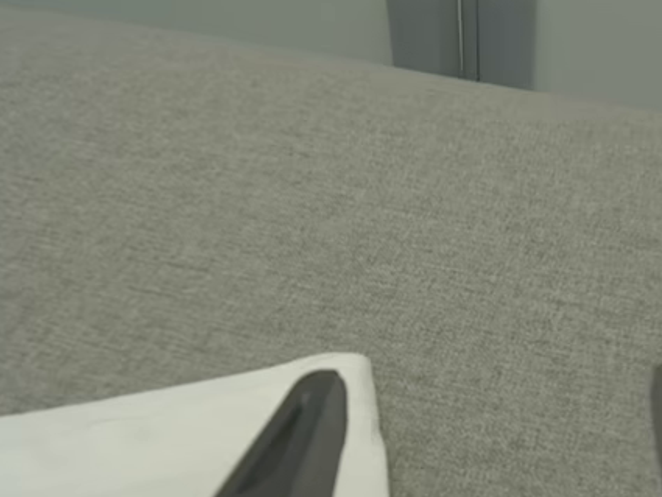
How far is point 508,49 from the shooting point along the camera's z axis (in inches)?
22.27

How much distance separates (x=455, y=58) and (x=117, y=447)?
1.570 ft

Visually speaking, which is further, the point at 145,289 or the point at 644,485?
the point at 145,289

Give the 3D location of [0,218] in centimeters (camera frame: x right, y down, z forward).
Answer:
(-8.4, -0.7, 21.8)

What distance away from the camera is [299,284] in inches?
7.52

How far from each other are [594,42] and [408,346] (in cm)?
43.6

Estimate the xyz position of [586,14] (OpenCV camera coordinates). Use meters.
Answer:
(0.177, -0.162, 0.529)

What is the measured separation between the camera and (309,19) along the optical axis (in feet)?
2.02

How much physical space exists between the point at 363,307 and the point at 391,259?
1.7 centimetres

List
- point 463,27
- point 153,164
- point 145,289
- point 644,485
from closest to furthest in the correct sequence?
point 644,485 < point 145,289 < point 153,164 < point 463,27

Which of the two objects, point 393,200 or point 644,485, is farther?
point 393,200

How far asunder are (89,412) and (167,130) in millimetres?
100

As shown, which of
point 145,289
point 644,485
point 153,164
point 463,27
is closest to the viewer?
point 644,485

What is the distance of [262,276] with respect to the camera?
0.19 m

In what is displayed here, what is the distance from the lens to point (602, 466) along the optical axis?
147mm

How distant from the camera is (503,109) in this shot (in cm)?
24.2

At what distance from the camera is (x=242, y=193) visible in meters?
0.22

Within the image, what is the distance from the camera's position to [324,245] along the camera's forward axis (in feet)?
0.66

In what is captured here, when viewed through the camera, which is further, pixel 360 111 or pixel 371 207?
pixel 360 111

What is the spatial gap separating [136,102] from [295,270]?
95 mm

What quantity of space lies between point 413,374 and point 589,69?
45.1cm

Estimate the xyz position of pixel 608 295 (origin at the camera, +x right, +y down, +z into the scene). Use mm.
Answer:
(67, 11, 180)

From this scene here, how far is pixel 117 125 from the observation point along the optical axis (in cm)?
24.7
